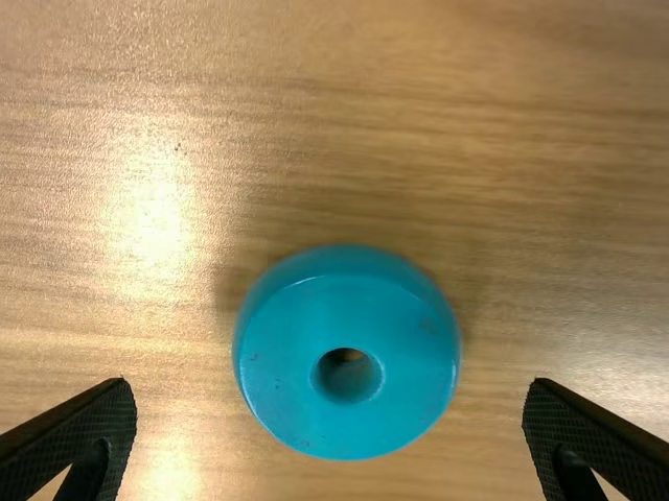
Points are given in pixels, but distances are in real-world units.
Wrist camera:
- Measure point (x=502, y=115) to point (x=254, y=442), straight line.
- The actual distance between point (x=502, y=115) and point (x=254, y=442) is close to 127 millimeters.
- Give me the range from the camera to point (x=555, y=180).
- The range from the camera to point (x=555, y=180) is 106 millimeters.
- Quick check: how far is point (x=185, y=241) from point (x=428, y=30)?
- As the crow flies, point (x=185, y=241) to point (x=428, y=30) is 83 millimeters.
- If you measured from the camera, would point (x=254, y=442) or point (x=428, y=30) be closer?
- Of the two, point (x=254, y=442) and point (x=428, y=30), the one nearest the camera is point (x=428, y=30).
